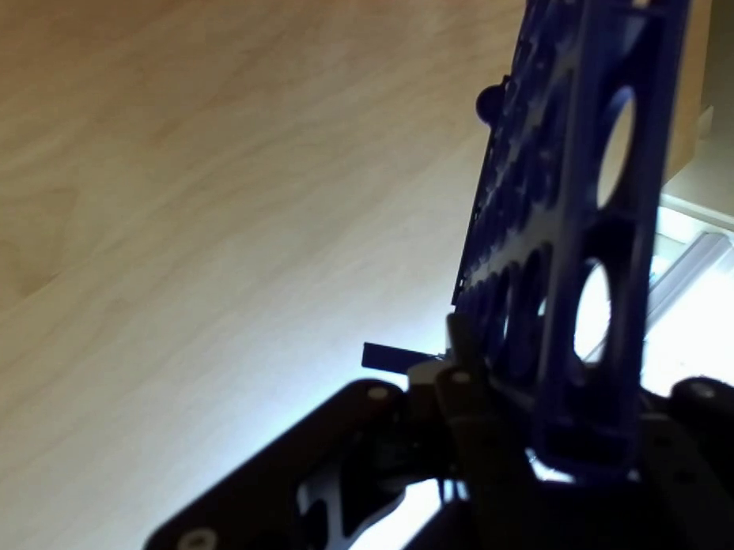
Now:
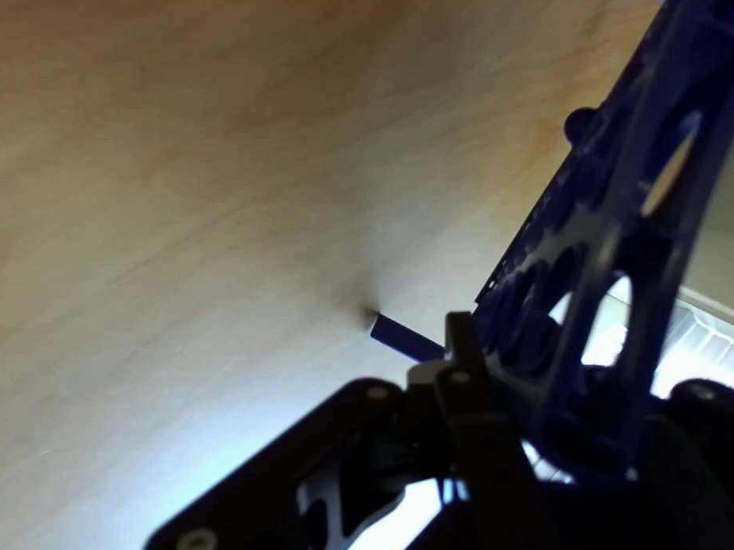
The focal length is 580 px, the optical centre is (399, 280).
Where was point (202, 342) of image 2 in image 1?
[223, 264]
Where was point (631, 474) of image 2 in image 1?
on the gripper
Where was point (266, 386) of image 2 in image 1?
[284, 303]
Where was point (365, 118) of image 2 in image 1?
[324, 84]
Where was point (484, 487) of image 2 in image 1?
on the gripper
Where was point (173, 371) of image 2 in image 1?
[204, 286]
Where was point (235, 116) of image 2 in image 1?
[214, 94]
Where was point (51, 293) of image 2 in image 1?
[106, 226]
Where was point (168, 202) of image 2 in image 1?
[175, 160]
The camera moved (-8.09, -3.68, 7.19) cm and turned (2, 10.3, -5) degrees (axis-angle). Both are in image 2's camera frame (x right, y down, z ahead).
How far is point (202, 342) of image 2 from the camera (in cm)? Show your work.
In image 1: (223, 264)
Lens distortion: small
Corrected for the turn = (223, 264) rotated by (-2, -10.3, 5) degrees = (103, 263)
Disparity in x = 103 − 202 = -99 px
Pixels from centre = 103 − 399 = -296 px
Depth = (focal length × move right − pixels from centre × move ahead) ÷ disparity = (580 × (-8.09) − (-296) × 7.19) ÷ (-99) = (-4692.2 − (-2128.24)) ÷ (-99) = -2563.96 ÷ (-99) = 25.9 cm
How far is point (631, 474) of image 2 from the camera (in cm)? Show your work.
In image 1: it moves with the camera, so can't triangulate
Estimated depth ≈ 9.4 cm
